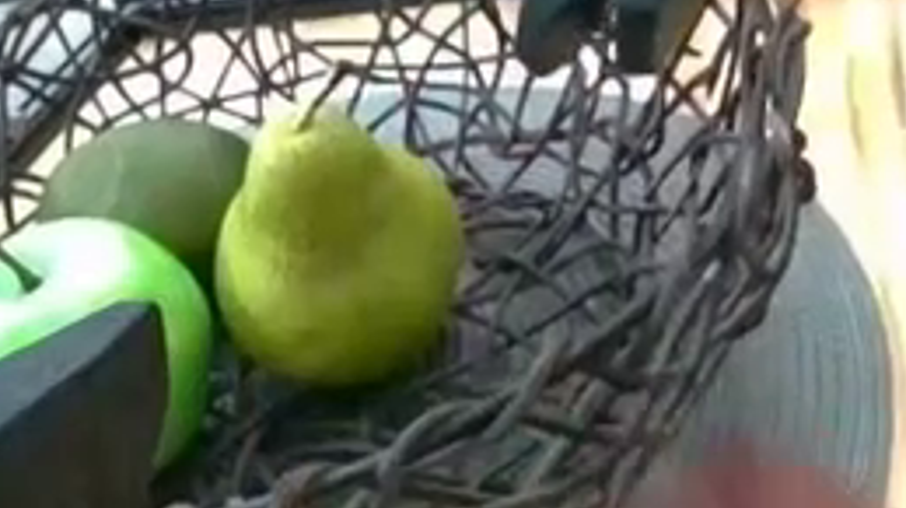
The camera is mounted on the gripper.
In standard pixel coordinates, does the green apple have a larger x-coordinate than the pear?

no

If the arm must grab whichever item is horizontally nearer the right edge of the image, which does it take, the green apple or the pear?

the pear

